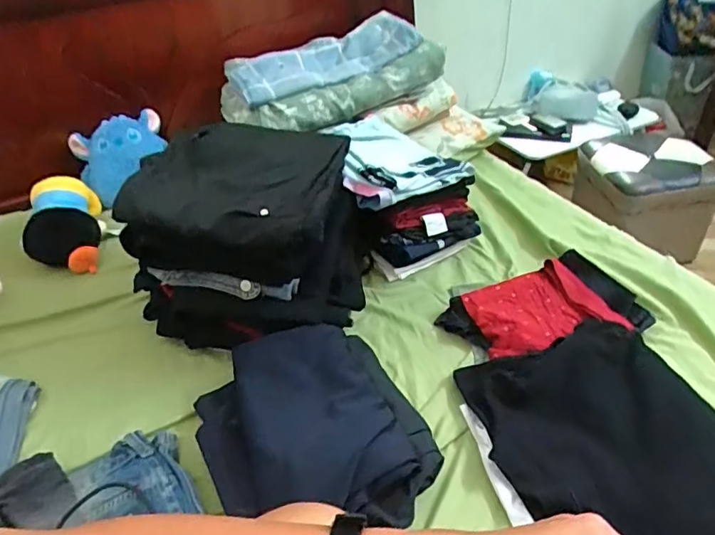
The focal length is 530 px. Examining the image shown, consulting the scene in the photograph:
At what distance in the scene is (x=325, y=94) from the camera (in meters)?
1.096

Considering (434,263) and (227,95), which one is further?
(227,95)

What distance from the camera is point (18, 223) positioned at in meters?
1.123

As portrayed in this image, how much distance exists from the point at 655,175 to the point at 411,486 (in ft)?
4.110

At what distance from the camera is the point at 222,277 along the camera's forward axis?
803 mm

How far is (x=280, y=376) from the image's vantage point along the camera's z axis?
30.24 inches

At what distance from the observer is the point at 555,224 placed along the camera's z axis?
111.9 cm

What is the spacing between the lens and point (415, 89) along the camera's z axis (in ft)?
3.953

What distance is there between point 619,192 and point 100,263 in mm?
1432

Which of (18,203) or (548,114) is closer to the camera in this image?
(18,203)

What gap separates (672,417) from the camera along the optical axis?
658mm

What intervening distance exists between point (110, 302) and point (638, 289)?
2.964 ft

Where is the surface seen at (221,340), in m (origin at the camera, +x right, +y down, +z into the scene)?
(-0.232, 0.124, 0.904)

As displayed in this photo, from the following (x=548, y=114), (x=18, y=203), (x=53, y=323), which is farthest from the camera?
(x=548, y=114)

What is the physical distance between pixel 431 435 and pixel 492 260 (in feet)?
1.356

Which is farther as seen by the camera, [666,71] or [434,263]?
[666,71]

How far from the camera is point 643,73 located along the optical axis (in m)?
2.506

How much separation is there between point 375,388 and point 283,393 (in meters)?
0.131

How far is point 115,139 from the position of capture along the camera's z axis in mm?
1122

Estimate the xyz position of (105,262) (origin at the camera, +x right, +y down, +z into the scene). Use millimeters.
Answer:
(-489, -10, 1034)

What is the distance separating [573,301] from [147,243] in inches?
26.24

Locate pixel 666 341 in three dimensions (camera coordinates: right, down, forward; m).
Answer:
(0.470, 0.113, 0.811)

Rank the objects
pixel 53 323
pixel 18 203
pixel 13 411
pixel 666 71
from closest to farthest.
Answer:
pixel 13 411
pixel 53 323
pixel 18 203
pixel 666 71
